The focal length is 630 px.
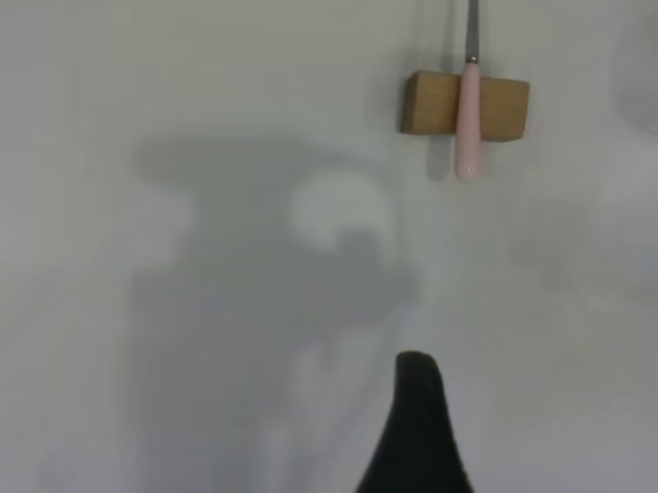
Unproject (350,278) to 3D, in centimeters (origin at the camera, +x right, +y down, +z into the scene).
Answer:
(0.8, 1.5, 36.7)

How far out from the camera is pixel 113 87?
0.346m

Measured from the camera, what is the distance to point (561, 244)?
0.378 m

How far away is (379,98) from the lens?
361mm

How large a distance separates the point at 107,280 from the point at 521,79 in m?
0.263

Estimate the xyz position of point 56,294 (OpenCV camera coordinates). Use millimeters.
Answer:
(-154, 22, 350)

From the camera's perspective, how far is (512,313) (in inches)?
14.89

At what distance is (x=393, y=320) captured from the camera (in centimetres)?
37.1

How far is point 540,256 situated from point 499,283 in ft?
0.097

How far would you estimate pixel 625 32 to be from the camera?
1.221ft

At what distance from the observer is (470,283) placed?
374 mm

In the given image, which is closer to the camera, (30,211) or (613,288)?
(30,211)

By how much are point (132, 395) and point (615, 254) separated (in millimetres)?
295

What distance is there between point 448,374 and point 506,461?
6.6 centimetres

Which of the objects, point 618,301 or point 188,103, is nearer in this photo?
point 188,103

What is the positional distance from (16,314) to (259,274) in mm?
133

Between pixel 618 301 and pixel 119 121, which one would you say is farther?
pixel 618 301

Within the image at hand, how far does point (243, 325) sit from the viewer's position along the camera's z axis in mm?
362

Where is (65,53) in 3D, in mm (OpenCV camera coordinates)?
(-146, -108, 343)

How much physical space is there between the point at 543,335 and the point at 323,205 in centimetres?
15.4

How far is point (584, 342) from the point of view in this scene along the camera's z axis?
0.384 meters
